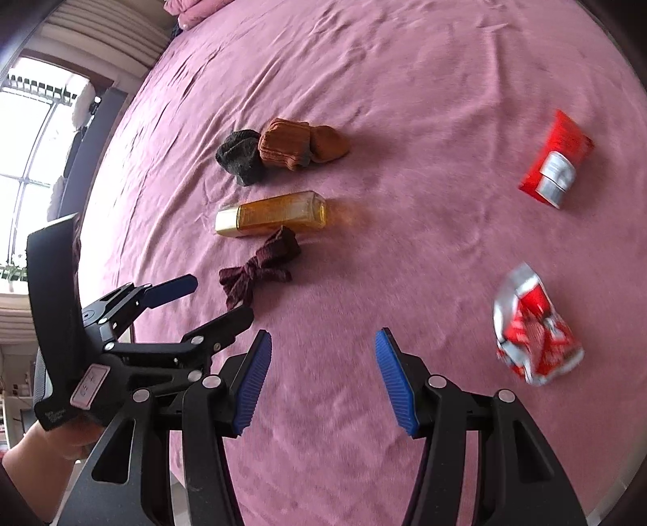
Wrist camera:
Operator: Before I pick it up, is the bottle at (302, 211) wider than 10 mm? Yes or no?
Robot: yes
Operator: What's the distance from my viewpoint to the bottle at (302, 211)?
Robot: I'd estimate 201 mm.
